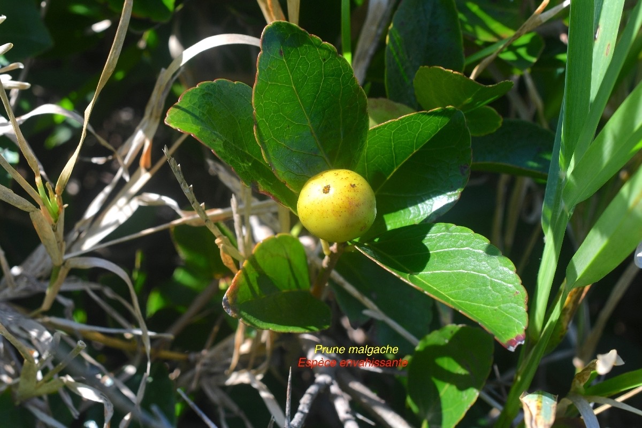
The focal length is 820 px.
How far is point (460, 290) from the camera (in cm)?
17.7
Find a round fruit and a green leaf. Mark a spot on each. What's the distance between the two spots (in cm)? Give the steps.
Round fruit: at (337, 205), depth ≈ 17.5 cm
Green leaf: at (307, 106), depth ≈ 18.6 cm
Offset in the image plane ≈ 2.4 cm
Depth offset = 18.6 - 17.5 = 1.1 cm
Total distance = √(offset in the image plane² + depth offset²) = √(2.4² + 1.1²) = 2.6 cm
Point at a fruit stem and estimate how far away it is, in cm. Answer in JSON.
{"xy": [327, 269], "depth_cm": 20.8}
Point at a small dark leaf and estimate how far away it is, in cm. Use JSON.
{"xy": [228, 131], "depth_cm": 18.6}
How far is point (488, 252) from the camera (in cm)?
18.1
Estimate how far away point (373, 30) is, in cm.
23.9
